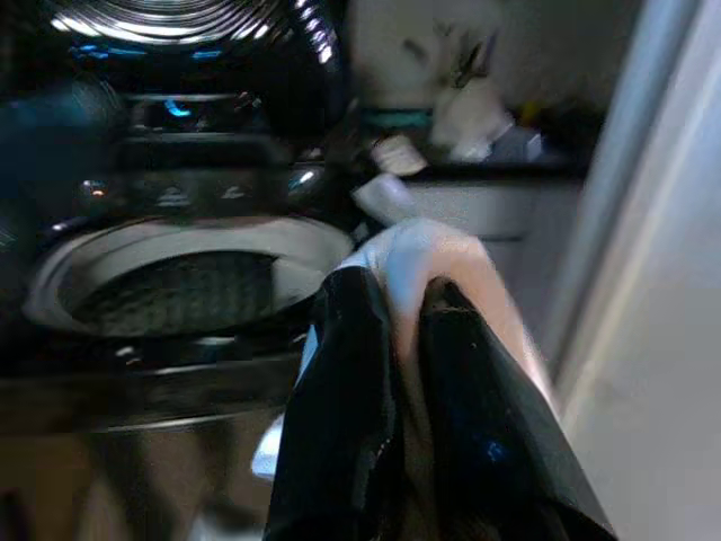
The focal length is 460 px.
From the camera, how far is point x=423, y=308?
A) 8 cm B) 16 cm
A) 8 cm
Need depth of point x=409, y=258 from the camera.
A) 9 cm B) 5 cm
A) 9 cm
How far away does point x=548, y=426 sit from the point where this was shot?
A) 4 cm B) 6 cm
B) 6 cm
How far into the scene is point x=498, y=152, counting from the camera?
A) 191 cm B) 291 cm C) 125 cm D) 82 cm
C) 125 cm
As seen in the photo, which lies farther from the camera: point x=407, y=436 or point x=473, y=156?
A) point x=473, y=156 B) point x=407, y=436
A) point x=473, y=156
